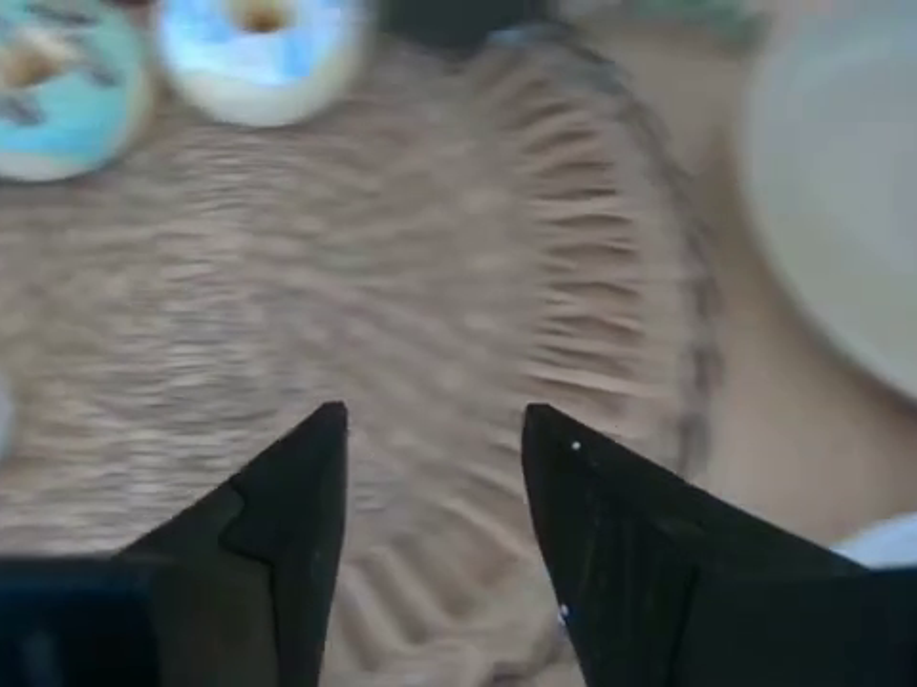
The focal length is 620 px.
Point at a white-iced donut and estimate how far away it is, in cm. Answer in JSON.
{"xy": [262, 56], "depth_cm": 23.1}
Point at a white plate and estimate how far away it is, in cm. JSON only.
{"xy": [860, 134], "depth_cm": 25.8}
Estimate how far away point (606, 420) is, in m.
0.219
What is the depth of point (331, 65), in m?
0.238
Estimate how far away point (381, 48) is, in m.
0.272
